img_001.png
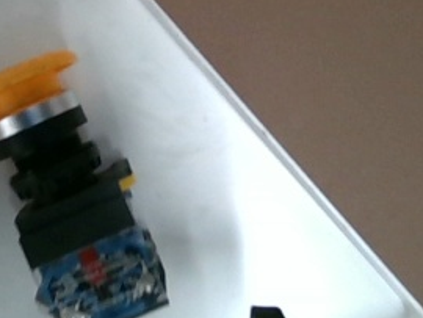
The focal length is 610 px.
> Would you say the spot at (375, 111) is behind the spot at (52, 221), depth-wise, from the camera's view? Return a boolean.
True
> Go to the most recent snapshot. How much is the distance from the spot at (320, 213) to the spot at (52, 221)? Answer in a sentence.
The distance is about 90mm.
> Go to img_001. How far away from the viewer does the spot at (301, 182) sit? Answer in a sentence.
It's about 209mm away.
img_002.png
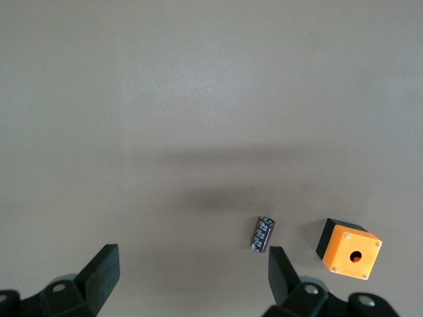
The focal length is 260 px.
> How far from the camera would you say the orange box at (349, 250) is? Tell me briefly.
Roughly 440mm from the viewpoint.
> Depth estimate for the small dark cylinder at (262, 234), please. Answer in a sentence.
Its depth is about 470mm.
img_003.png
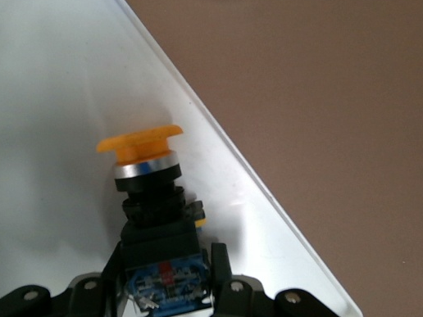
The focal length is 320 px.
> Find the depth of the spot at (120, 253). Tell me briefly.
Approximately 144mm.
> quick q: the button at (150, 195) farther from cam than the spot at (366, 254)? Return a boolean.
False
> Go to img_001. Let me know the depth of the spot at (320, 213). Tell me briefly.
Looks like 211mm.
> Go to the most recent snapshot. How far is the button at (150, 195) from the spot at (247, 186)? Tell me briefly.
Straight line: 55mm.
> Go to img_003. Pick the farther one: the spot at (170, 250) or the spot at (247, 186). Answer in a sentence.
The spot at (247, 186) is more distant.
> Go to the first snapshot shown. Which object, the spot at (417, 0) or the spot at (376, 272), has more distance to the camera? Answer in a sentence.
The spot at (417, 0) sits farther back.
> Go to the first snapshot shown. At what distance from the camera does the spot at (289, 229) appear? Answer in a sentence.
It's 211mm away.
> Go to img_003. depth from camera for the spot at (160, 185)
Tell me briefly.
Somewhere near 134mm.
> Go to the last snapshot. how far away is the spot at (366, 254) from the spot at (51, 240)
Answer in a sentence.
It comes to 369mm.
